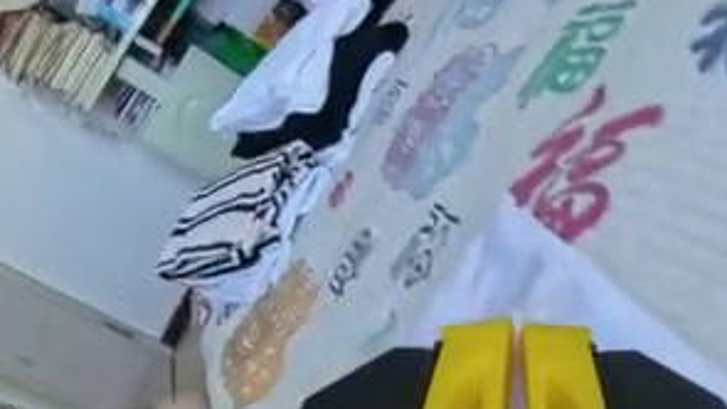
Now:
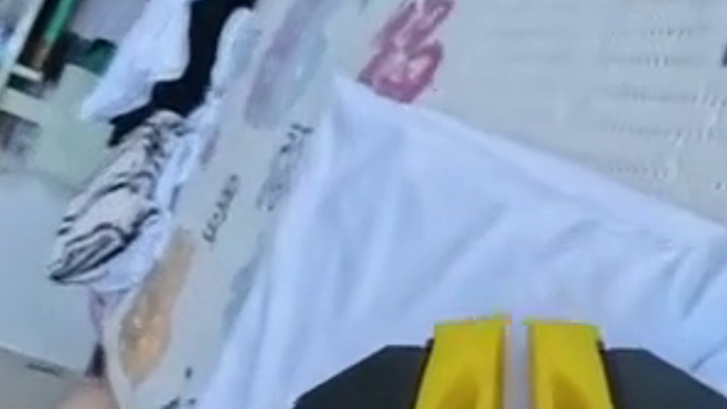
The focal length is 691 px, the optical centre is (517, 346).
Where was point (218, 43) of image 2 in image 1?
[359, 83]
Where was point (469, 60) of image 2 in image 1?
[636, 219]
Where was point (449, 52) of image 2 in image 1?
[616, 202]
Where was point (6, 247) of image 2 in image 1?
[103, 209]
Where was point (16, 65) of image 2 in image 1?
[138, 36]
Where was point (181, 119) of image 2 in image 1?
[313, 151]
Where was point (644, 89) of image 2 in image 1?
out of view
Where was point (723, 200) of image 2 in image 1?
out of view
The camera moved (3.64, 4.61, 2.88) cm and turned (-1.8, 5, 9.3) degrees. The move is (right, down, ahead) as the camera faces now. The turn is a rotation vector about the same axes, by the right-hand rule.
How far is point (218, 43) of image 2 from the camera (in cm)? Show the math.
In image 1: (359, 83)
Lens distortion: too large to triangulate
Depth ≈ 62.9 cm
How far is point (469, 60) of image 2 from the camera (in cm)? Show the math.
In image 1: (636, 219)
Lens distortion: too large to triangulate
Depth ≈ 27.4 cm
